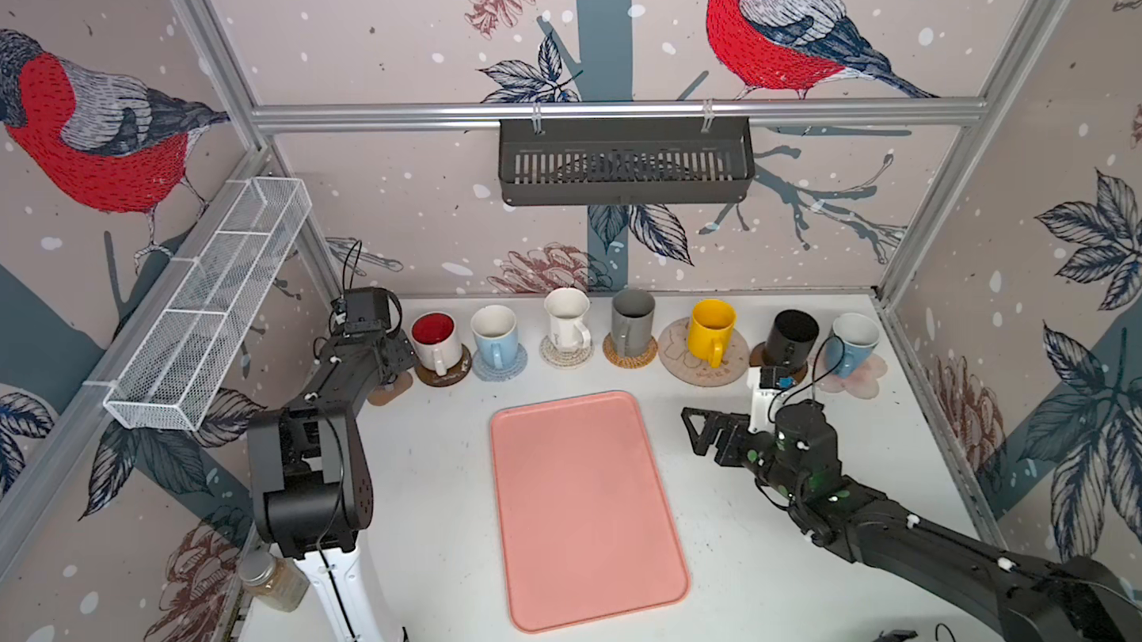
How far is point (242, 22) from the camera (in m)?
0.857
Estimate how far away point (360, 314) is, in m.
0.800
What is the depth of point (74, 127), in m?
0.651
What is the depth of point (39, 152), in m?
0.609
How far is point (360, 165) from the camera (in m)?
1.041
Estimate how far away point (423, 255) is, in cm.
119.4
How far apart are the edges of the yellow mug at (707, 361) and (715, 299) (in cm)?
12.3
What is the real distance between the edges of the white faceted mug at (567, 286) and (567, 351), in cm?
12.2
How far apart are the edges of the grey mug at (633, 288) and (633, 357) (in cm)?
13.0
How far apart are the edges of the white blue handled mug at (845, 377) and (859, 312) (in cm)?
12.8
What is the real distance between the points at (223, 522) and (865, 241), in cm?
126.5
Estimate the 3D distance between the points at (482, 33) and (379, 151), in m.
0.285
